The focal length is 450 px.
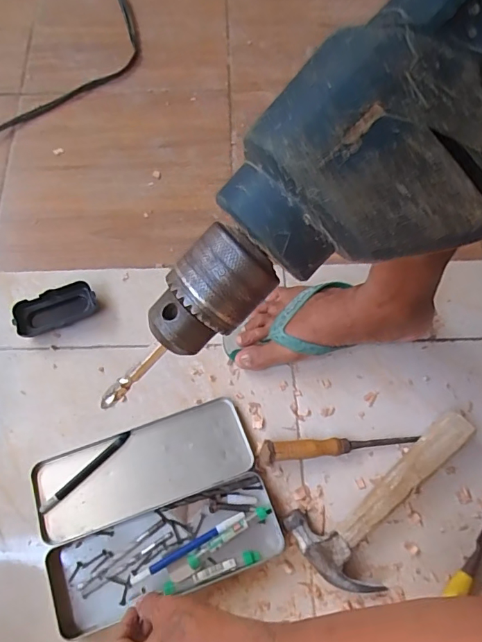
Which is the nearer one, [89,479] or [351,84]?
[351,84]

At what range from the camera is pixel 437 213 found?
140mm

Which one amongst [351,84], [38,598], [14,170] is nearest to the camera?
[351,84]

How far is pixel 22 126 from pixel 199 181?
0.347 metres

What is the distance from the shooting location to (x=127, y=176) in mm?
770

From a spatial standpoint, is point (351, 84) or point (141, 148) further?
point (141, 148)

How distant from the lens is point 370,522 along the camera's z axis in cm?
52.4

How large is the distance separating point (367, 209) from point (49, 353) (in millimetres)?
558

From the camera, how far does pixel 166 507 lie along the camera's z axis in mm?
527

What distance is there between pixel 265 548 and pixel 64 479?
0.833ft

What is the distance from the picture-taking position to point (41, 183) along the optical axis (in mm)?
757

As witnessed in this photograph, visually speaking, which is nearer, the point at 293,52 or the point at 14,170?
the point at 14,170

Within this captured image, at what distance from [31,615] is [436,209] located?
57.8cm

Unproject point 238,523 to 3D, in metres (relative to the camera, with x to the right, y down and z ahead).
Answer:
(-0.005, 0.235, 0.523)

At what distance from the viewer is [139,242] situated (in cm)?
72.8

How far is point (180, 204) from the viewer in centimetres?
75.3

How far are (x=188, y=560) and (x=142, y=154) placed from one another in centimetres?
64.0

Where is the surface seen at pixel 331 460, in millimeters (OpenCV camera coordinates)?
(112, 174, 573)

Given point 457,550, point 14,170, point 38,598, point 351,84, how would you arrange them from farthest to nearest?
1. point 14,170
2. point 457,550
3. point 38,598
4. point 351,84

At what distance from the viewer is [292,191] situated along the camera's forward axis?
0.453ft

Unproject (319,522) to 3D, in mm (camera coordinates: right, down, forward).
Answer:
(92, 240, 542)

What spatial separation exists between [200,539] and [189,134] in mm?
656

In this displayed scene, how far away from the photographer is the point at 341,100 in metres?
0.131
